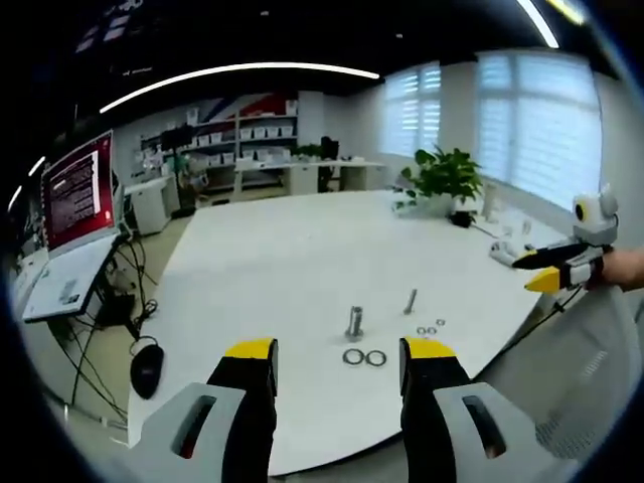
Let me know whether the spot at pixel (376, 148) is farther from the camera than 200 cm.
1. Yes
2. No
1
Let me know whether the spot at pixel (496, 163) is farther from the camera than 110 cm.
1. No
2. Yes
2
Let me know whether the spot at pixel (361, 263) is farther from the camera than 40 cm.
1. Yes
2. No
1
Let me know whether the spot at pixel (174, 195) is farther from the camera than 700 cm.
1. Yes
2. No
2
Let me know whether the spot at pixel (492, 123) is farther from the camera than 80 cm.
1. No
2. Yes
2
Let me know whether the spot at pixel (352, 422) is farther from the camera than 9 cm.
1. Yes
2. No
1
